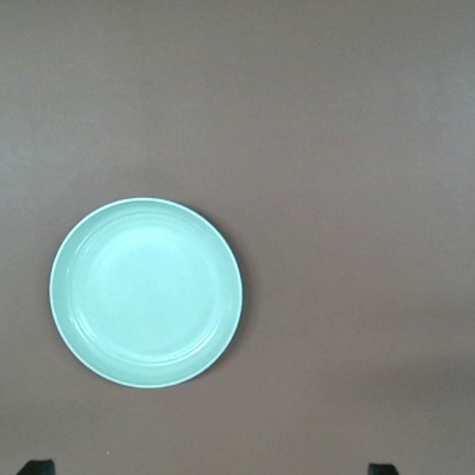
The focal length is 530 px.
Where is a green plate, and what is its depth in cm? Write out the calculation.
Position in the image: (146, 284)
Opposite edges: (49, 292), (242, 292)
Size in the image = 242 - 49 = 193 px
Physical size ≈ 19.8 cm
Depth = focal length * physical size / size in the image = 530 * 19.8 / 193 = 54.4 cm
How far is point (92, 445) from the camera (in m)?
0.59
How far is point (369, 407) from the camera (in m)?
0.58
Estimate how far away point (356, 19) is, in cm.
52.8
